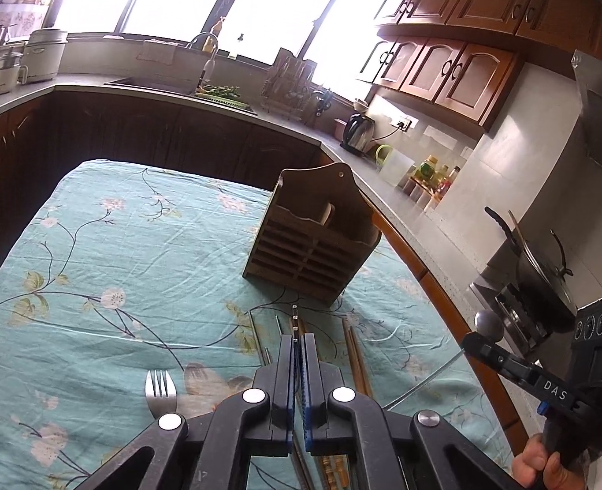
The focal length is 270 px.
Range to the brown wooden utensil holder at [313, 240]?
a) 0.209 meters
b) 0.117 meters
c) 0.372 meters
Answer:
c
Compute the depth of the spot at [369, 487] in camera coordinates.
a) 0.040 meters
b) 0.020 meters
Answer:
a
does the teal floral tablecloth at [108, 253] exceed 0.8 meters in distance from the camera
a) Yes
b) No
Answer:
b
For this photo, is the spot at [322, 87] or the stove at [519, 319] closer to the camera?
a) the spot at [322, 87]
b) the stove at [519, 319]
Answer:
b
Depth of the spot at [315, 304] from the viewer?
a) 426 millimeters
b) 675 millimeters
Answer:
a
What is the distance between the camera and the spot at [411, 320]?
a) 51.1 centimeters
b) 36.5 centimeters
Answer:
a
